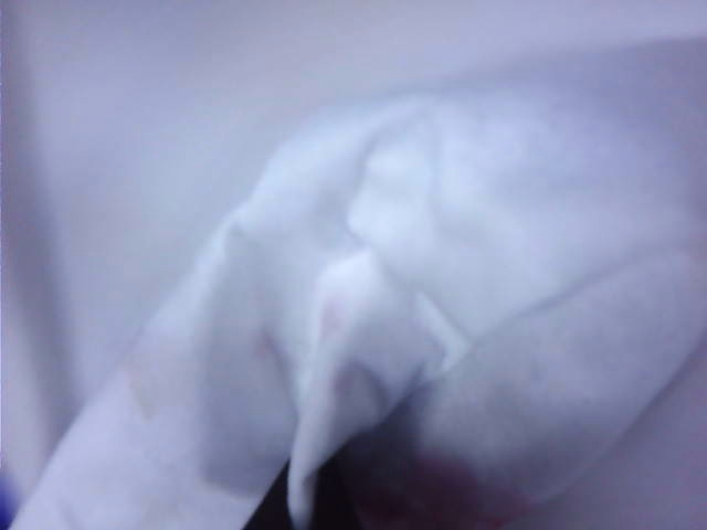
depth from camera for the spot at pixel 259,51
10.2 cm

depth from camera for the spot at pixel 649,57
7.6 cm

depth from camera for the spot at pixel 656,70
7.6 cm

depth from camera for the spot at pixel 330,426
9.3 cm

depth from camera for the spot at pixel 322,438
9.2 cm

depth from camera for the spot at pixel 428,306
9.3 cm

